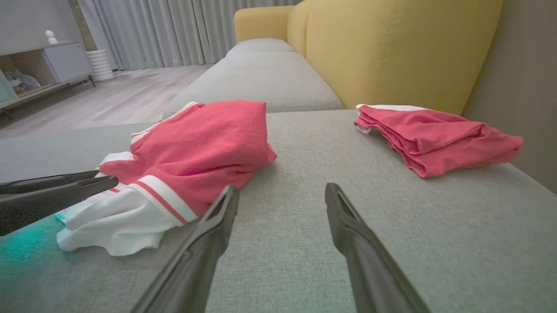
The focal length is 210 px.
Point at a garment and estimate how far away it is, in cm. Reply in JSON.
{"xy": [191, 147], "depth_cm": 21.7}
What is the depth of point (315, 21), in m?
1.16
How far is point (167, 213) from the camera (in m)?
0.17
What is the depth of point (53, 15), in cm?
222.2
